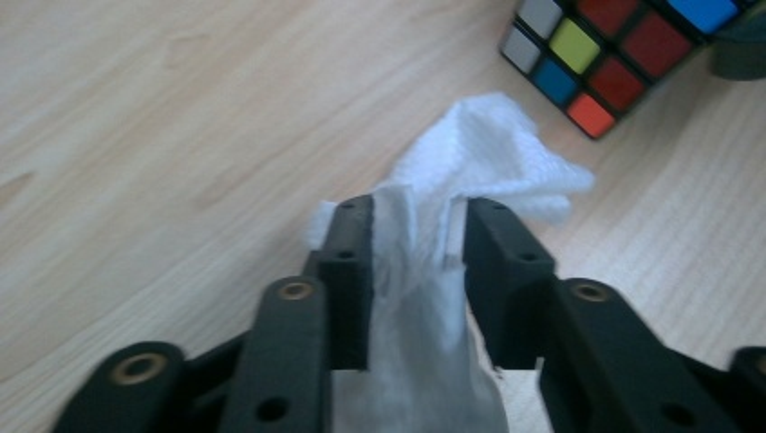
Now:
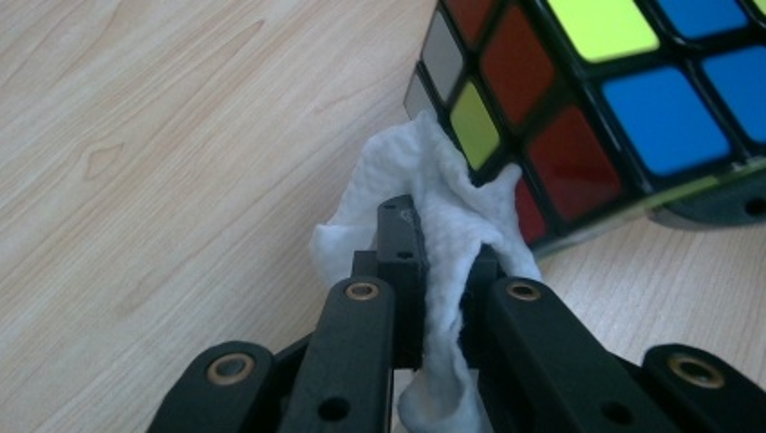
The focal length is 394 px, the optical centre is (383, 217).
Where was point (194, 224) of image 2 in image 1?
[277, 123]
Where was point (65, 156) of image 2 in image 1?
[146, 41]
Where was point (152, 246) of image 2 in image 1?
[233, 141]
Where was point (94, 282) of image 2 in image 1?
[172, 172]
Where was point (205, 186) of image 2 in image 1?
[290, 86]
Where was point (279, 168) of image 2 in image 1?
[369, 75]
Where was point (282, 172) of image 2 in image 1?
[373, 79]
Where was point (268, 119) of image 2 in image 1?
[360, 23]
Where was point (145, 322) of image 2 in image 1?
[223, 217]
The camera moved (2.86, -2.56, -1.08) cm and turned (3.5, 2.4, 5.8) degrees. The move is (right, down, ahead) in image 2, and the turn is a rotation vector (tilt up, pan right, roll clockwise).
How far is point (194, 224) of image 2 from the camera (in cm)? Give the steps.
Match in image 1: (277, 123)
Lens distortion: small
With the camera's turn undone = (277, 123) rotated by (-3.5, -2.4, -5.8) degrees = (253, 159)
Parallax in y = 159 - 224 = -65 px
Pixels from centre = 159 - 217 = -58 px
Depth = (focal length * move down - pixels from centre * move ahead) / parallax = (394 * (-2.56) - (-58) * (-1.08)) / (-65) = (-1008.64 - 62.64) / (-65) = -1071.28 / (-65) = 16.5 cm
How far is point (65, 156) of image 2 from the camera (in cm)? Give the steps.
Match in image 1: (146, 41)
Lens distortion: small
With the camera's turn undone = (146, 41) rotated by (-3.5, -2.4, -5.8) degrees = (113, 90)
Parallax in y = 90 - 156 = -66 px
Pixels from centre = 90 - 217 = -127 px
Depth = (focal length * move down - pixels from centre * move ahead) / parallax = (394 * (-2.56) - (-127) * (-1.08)) / (-66) = (-1008.64 - 137.16) / (-66) = -1145.8 / (-66) = 17.4 cm
